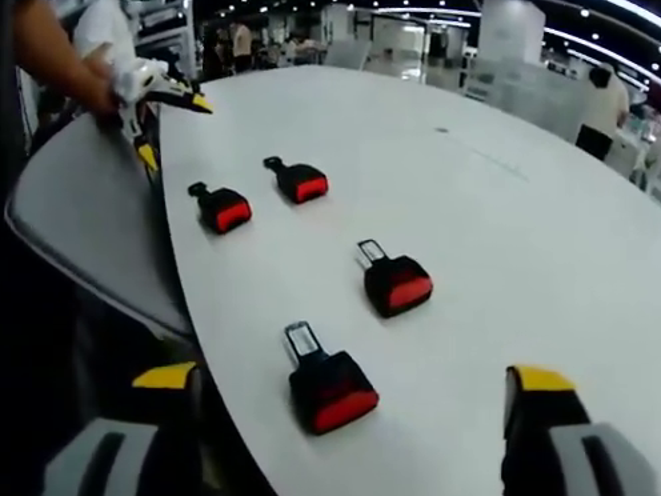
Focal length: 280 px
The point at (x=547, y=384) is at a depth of 7 cm.
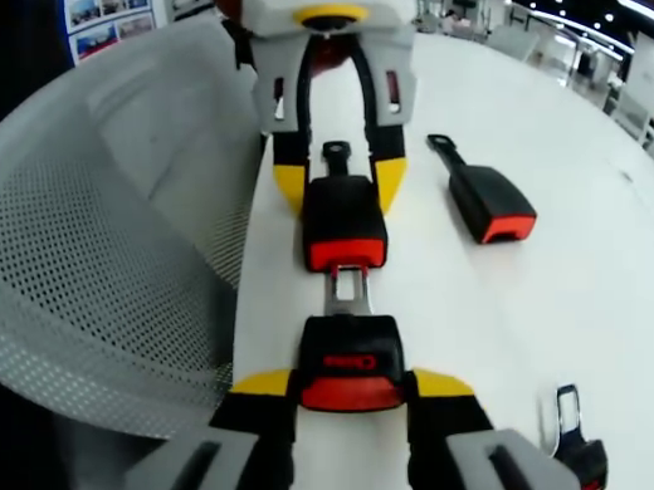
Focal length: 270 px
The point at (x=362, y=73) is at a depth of 14 cm.
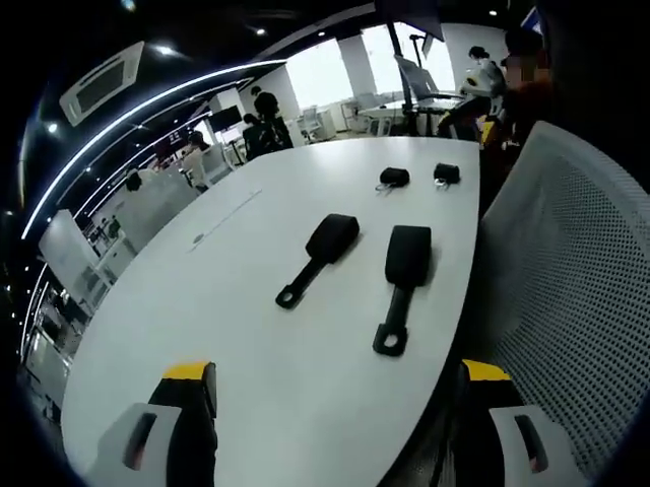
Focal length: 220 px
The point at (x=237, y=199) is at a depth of 57 cm.
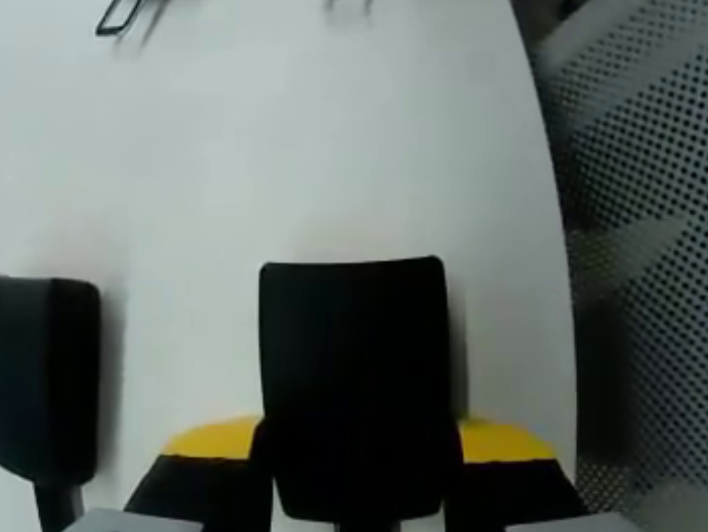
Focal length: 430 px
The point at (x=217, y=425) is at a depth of 10 cm.
